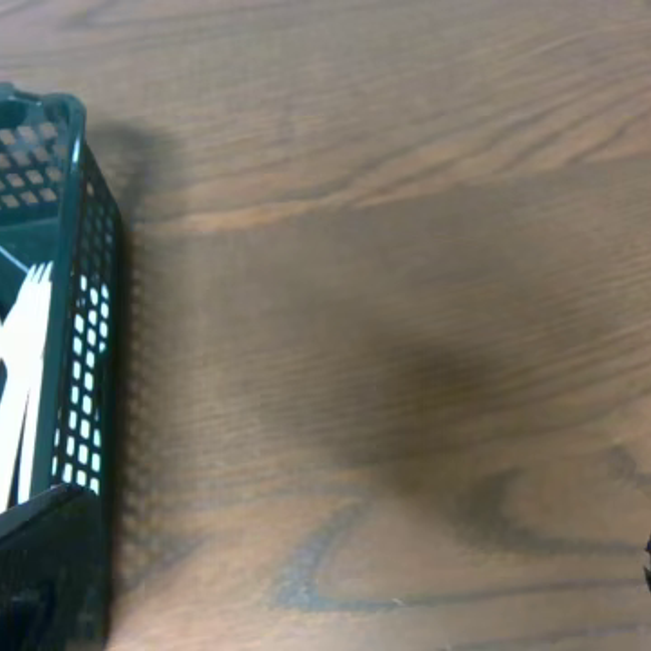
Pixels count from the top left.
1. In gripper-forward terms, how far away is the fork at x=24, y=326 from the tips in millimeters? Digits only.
232
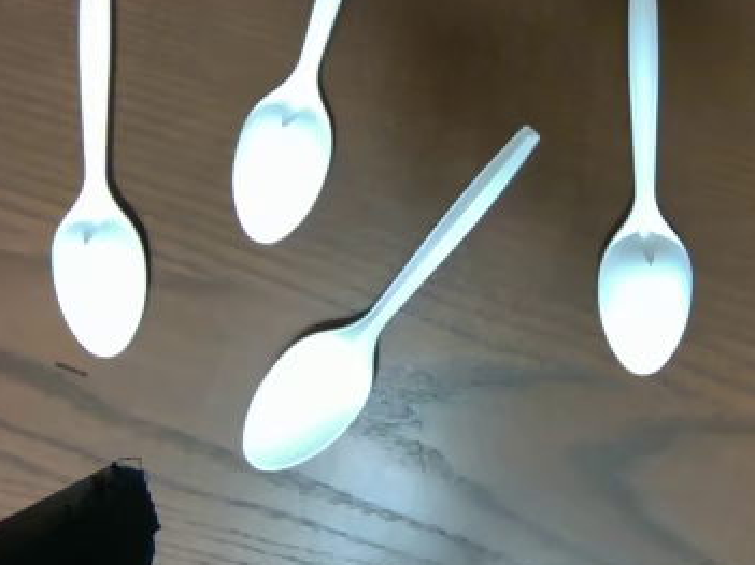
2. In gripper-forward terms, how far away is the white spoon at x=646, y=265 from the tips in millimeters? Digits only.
179
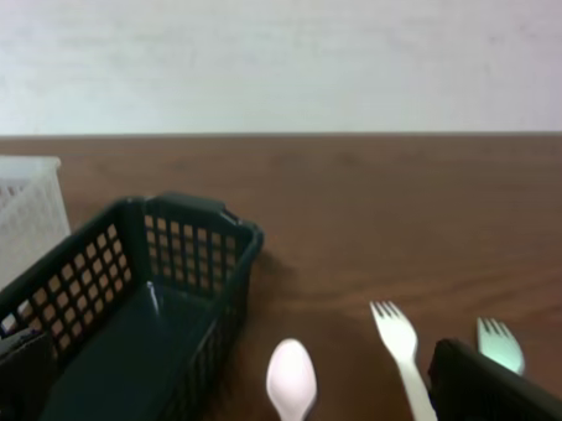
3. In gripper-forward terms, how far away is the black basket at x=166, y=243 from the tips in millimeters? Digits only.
225
